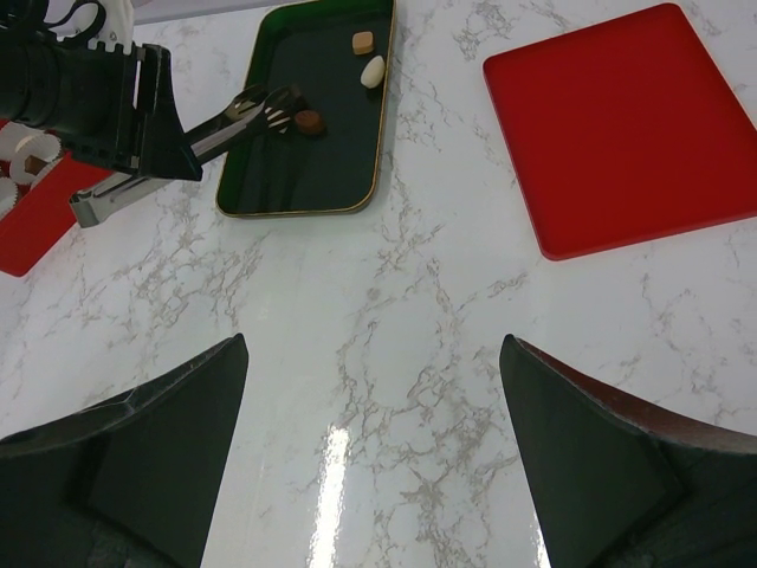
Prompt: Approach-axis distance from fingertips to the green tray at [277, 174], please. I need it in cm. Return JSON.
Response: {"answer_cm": 35.3}

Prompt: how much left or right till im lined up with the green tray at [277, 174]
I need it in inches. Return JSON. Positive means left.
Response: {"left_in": 4.2}

